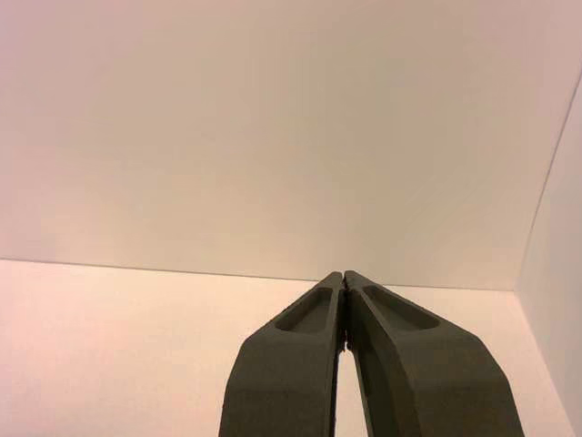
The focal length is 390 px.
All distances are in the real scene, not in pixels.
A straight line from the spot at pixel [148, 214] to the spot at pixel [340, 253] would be 31.4 centimetres long.
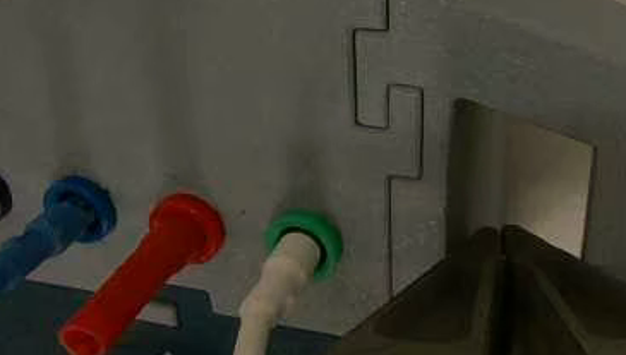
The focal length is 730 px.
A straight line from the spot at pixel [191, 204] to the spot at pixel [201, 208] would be 0.2 centimetres long.
